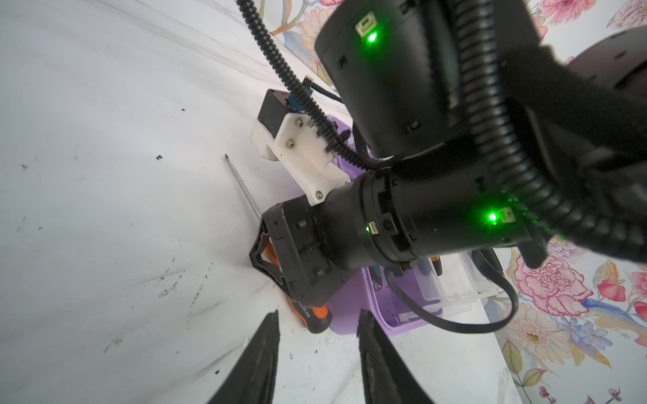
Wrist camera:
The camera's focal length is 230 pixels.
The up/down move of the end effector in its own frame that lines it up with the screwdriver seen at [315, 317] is 0.10 meters down.
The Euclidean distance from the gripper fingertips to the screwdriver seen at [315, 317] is 0.13 meters.
